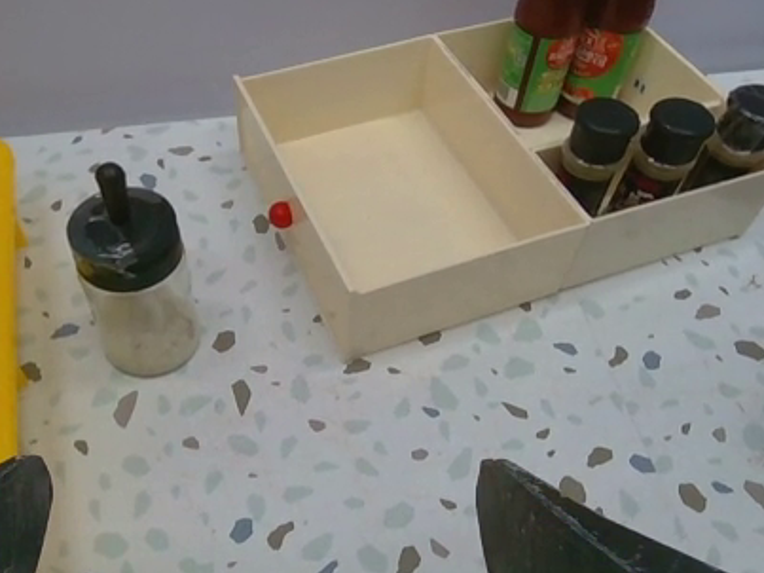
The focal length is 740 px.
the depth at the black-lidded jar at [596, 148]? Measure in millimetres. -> ~473 millimetres
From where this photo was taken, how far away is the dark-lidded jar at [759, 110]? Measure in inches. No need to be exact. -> ~19 inches
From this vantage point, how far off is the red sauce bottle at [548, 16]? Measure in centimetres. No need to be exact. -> ~55 centimetres
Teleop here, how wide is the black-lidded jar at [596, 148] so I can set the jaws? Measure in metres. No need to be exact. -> ~0.04 metres
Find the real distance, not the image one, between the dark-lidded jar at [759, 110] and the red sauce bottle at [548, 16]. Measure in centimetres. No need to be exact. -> ~16 centimetres
